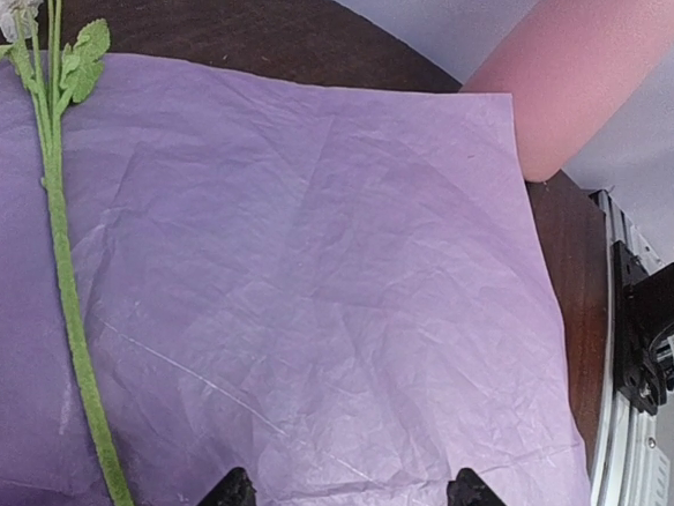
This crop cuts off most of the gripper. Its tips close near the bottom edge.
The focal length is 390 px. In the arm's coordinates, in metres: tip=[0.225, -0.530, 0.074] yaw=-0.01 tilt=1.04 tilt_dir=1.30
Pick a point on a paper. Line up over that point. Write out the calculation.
Paper: at (321, 310)
Where the gripper would land: (295, 492)
Error right in the image: about 0.006 m
Error up in the image: about 0.083 m
Image right, in the arm's axes = (cos(yaw), sin(yaw)) = (cos(-0.01), sin(-0.01)) = (1.000, -0.010)
Image up, in the arm's axes = (-sin(yaw), cos(yaw)) = (0.010, 1.000)
Move = error right * image right + error up * image up = 0.006 * (1.000, -0.010) + 0.083 * (0.010, 1.000) = (0.007, 0.083) m
Target = tip + move = (0.225, -0.530) + (0.007, 0.083) = (0.232, -0.447) m
Length of the move = sqrt(0.007^2 + 0.083^2) = 0.083 m
Lined up before moving (within 0.02 m)? 0.083 >= 0.02, so no
